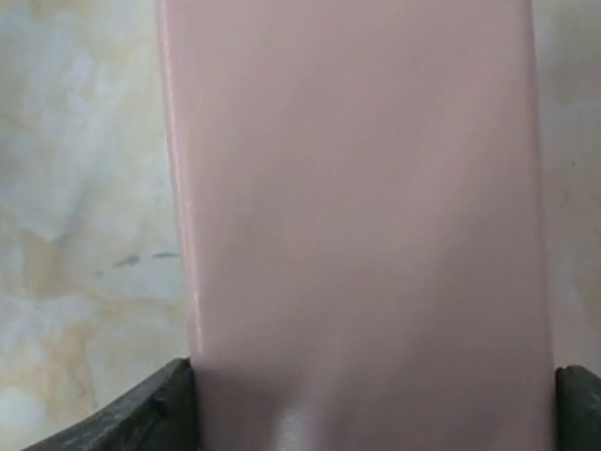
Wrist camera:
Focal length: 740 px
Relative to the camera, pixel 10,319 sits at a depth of 12.8in.
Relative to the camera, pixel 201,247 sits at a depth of 5.4in.
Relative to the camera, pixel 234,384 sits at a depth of 5.3in.
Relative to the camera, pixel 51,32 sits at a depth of 12.8in.
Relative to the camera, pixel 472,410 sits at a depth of 5.0in.
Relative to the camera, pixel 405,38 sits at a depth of 5.1in.
